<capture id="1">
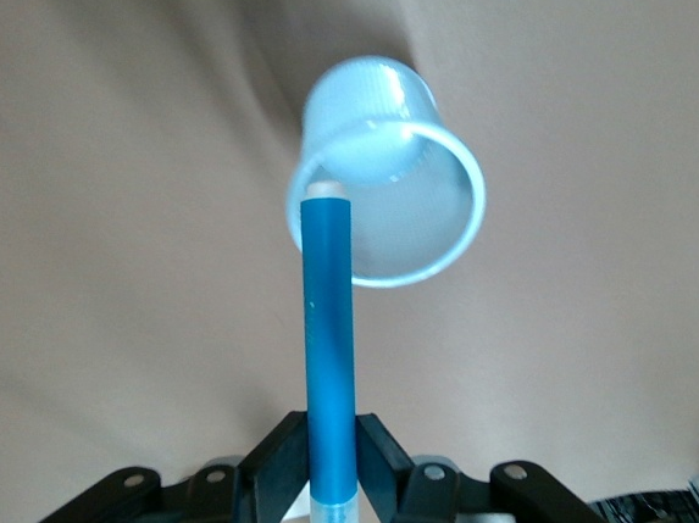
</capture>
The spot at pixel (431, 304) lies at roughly 383 millimetres from the camera.
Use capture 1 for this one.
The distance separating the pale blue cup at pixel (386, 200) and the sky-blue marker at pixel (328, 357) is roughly 151 millimetres.
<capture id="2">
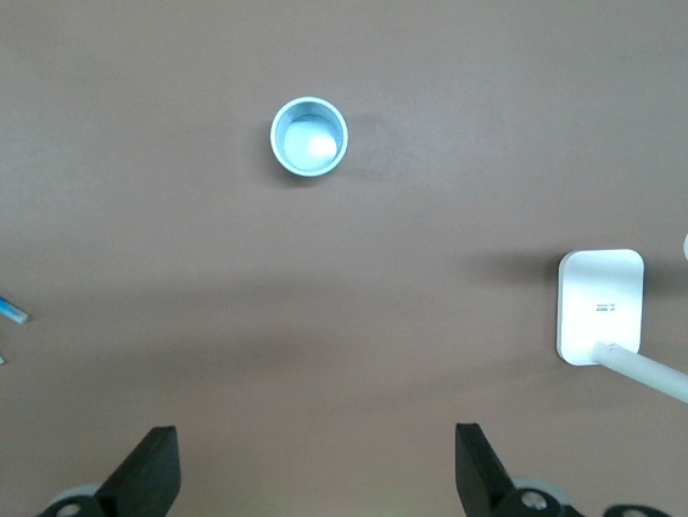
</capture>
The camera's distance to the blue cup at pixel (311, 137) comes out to 628 millimetres.
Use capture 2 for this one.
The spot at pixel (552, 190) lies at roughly 657 millimetres from the camera.
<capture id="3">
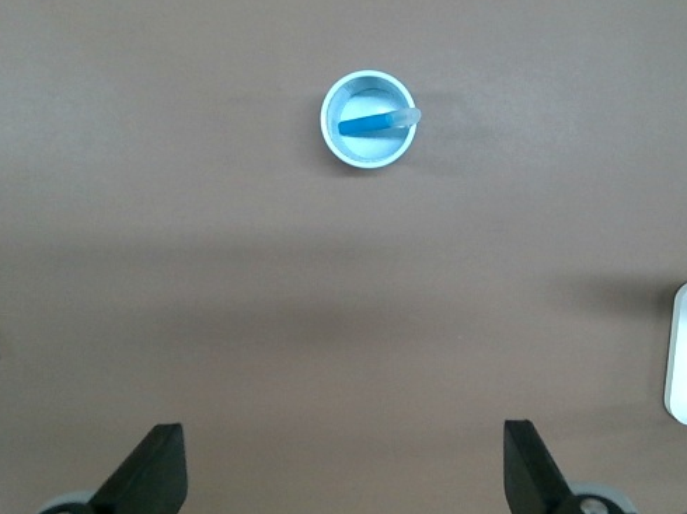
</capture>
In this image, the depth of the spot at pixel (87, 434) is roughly 688 millimetres.
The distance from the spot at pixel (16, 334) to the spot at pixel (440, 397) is 510 millimetres.
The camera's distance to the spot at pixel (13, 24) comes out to 611 millimetres.
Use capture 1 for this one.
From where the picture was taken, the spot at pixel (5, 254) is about 326 millimetres away.
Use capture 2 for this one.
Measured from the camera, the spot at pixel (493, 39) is 628 millimetres away.
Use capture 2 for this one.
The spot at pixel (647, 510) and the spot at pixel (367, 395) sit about 610 millimetres from each other.
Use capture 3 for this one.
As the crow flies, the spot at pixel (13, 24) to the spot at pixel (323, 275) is 441 millimetres.
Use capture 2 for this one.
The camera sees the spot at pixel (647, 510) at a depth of 96 millimetres.
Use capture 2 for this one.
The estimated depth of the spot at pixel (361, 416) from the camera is 691 millimetres.
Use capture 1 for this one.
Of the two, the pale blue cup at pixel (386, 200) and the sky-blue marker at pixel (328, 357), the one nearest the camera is the sky-blue marker.
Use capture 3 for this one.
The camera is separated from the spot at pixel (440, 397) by 634 millimetres.
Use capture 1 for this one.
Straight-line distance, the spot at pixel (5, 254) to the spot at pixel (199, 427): 240 millimetres.
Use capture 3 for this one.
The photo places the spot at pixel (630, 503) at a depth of 631 millimetres.
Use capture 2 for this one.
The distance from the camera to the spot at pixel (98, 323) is 659 millimetres.
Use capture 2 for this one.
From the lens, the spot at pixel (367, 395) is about 687 millimetres away.
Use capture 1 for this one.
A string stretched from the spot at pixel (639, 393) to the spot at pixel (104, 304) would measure 520 millimetres.
